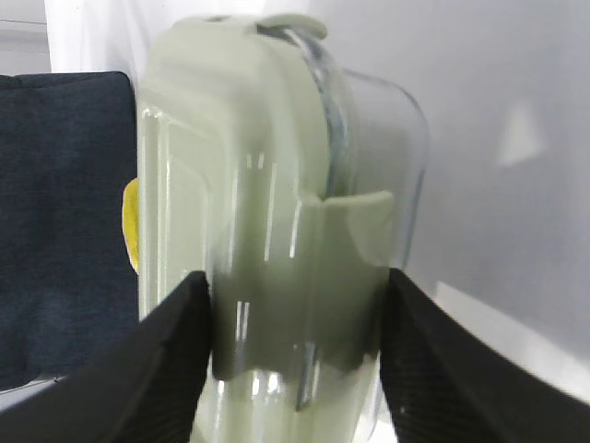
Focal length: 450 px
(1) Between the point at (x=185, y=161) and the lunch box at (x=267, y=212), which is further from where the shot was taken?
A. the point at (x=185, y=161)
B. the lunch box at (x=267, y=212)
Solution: A
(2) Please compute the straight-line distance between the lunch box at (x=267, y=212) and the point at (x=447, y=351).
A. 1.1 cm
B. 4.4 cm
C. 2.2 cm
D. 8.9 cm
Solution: B
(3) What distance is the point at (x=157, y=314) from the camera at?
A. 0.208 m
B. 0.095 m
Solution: B
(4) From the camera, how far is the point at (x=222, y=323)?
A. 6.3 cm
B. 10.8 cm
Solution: B
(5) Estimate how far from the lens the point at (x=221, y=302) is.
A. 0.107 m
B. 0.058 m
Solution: A
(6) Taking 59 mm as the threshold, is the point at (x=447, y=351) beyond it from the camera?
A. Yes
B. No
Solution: A
